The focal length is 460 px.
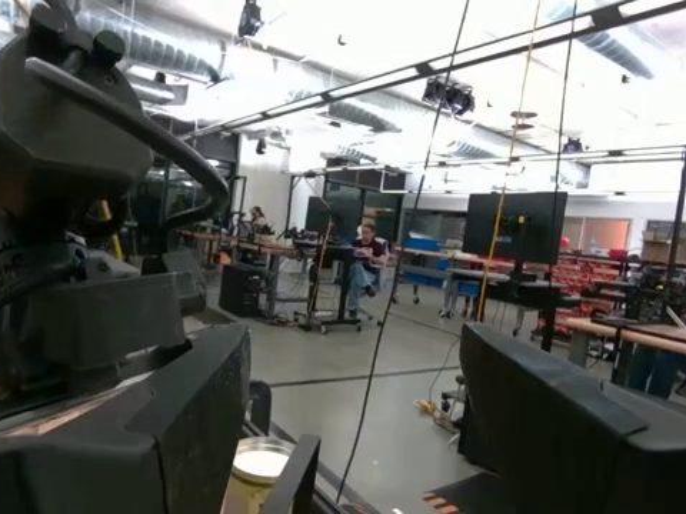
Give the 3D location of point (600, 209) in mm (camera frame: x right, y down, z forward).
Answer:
(2636, -490, 4838)

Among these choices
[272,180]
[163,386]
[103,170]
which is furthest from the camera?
[272,180]

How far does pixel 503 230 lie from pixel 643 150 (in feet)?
9.10

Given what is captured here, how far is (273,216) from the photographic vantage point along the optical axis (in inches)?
207.50

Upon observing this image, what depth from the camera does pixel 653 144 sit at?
15.121 ft

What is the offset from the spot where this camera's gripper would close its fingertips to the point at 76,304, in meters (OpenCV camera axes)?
(-0.113, 0.000, 0.071)

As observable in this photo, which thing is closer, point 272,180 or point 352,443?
point 352,443

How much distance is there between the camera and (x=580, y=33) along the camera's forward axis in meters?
2.47

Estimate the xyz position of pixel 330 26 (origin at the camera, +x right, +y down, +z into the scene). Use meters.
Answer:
(-0.107, -1.914, 3.813)

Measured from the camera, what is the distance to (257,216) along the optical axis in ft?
17.06

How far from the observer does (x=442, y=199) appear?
16.463 feet

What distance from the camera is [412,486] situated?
2.12m

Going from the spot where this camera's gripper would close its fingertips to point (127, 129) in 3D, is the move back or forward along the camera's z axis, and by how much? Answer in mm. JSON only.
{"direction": "forward", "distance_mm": 51}

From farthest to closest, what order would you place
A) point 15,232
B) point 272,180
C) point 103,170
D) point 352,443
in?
1. point 272,180
2. point 352,443
3. point 15,232
4. point 103,170

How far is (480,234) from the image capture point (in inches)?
117.56

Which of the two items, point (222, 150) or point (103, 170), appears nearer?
point (103, 170)

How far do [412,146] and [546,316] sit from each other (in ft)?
9.37

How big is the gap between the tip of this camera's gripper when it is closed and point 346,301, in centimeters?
489.9

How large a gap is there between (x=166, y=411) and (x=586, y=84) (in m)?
4.95

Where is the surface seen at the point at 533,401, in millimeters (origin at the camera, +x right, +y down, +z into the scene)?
(32, 25, 79)

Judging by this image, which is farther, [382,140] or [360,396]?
[382,140]

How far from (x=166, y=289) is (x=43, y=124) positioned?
81mm

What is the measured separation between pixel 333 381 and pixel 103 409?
3.37 meters

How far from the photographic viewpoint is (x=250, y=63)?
14.555 ft

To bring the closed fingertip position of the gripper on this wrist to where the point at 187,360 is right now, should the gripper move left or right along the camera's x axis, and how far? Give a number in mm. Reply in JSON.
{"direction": "left", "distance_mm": 33}

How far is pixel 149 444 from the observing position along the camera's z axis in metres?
0.05

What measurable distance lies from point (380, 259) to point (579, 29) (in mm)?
2839
